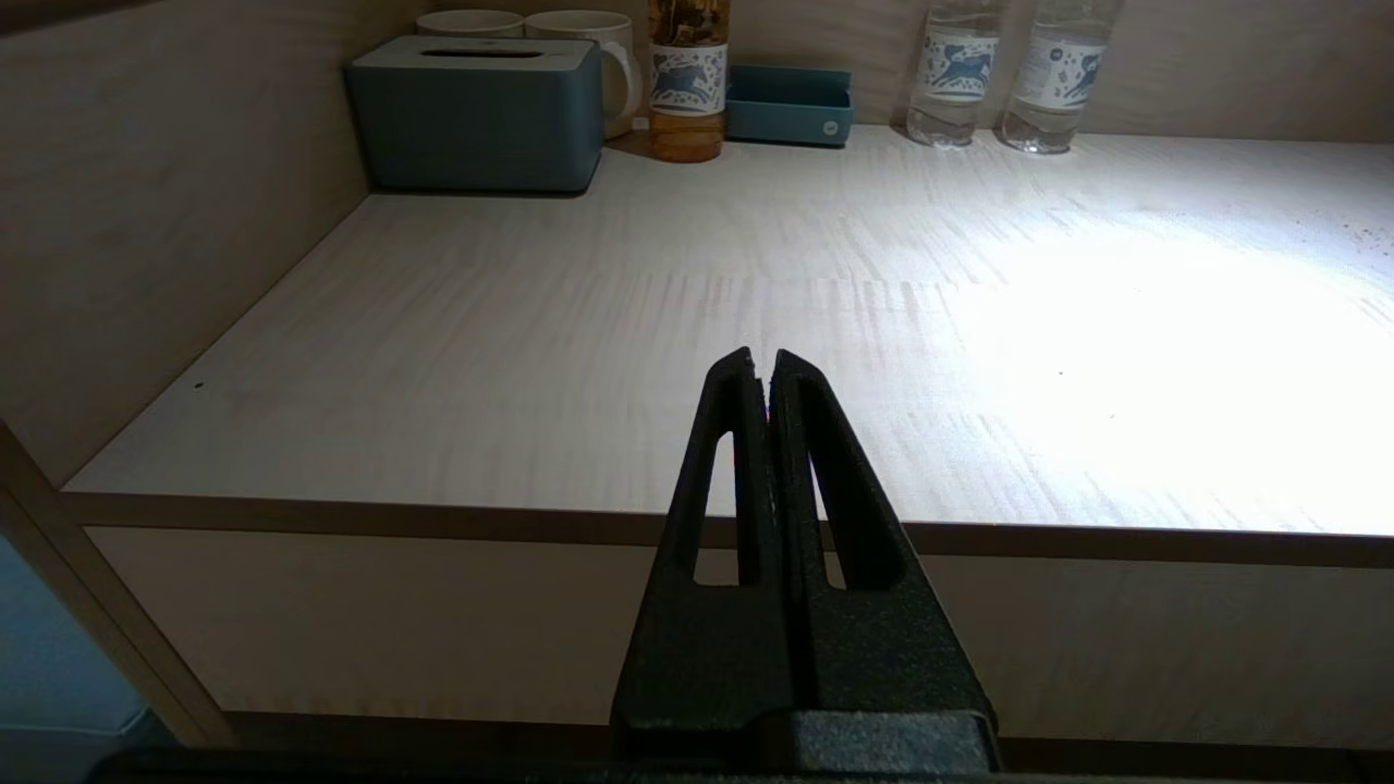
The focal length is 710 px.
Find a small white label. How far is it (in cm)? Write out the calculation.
Position in the image: (955, 66)
Opposite edges: (921, 59), (990, 73)
Apparent span = sqrt((990 - 921)^2 + (73 - 59)^2) = 70 px
True span: about 5.6 cm
Distance = focal length * true span / apparent span = 710 * 5.6 / 70 = 56.8 cm
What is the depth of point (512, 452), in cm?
29.8
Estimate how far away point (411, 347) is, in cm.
35.2
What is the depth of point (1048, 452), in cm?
30.5
